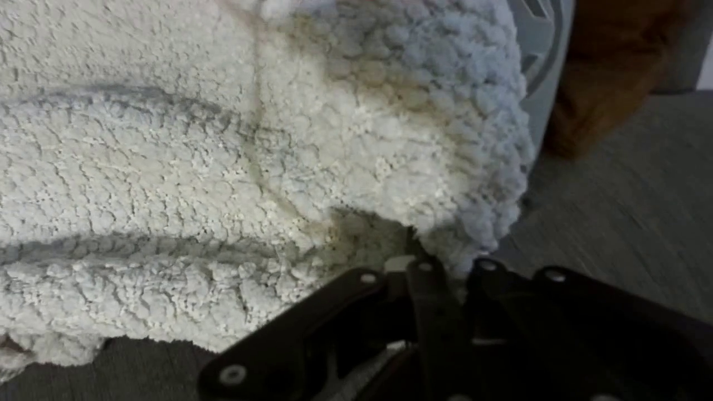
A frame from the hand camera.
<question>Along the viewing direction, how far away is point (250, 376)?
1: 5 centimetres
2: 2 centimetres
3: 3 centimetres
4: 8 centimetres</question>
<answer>4: 8 centimetres</answer>
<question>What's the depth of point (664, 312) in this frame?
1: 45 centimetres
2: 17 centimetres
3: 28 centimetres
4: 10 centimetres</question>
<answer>4: 10 centimetres</answer>
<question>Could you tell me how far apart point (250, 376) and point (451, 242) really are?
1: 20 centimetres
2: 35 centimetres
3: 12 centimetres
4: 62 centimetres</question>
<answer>3: 12 centimetres</answer>
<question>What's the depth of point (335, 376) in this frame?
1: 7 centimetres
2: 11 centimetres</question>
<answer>2: 11 centimetres</answer>
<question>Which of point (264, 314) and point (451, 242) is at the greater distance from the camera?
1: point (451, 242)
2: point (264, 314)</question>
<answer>2: point (264, 314)</answer>
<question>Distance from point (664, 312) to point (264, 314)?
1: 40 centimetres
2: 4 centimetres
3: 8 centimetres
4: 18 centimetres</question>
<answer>4: 18 centimetres</answer>
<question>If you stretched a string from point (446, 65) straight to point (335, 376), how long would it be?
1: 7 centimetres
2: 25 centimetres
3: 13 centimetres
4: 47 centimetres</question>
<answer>3: 13 centimetres</answer>
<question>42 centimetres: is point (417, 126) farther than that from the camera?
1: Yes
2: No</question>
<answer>2: No</answer>
